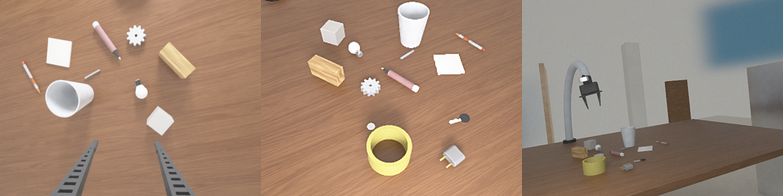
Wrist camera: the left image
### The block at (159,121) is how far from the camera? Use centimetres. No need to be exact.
35

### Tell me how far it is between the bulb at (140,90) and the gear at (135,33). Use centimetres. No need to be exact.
15

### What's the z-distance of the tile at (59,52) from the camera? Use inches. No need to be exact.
16

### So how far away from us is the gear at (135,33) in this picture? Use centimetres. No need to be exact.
36

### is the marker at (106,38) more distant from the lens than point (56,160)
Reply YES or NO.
NO

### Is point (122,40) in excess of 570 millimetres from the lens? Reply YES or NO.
NO

